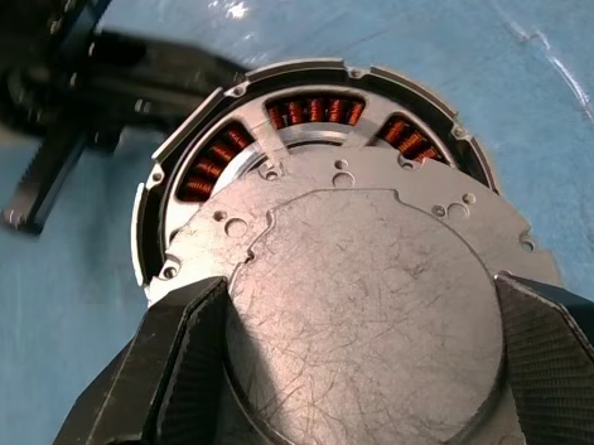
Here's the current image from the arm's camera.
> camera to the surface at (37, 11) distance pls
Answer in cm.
15.3
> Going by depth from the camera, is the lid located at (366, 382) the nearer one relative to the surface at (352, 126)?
yes
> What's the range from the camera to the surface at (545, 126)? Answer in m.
0.168
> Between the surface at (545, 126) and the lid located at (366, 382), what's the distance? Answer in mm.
124
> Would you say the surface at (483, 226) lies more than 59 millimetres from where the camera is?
yes
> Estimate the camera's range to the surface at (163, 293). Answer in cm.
10.2
